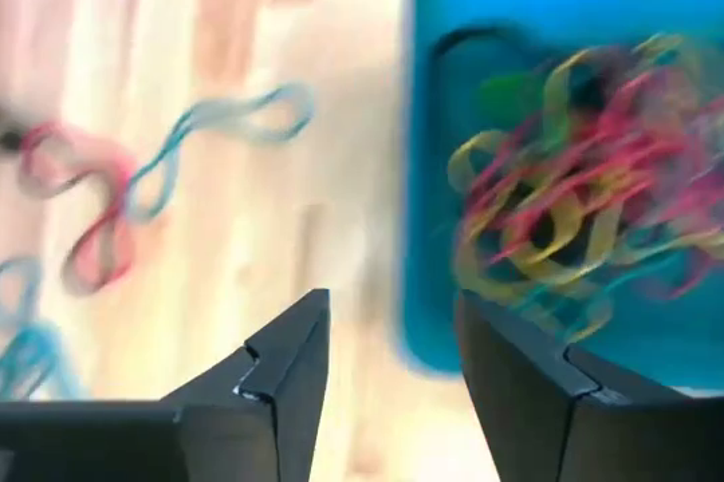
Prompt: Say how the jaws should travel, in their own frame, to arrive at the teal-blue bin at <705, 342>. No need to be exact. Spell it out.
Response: seventeen centimetres to the right, then seven centimetres down, then ten centimetres forward

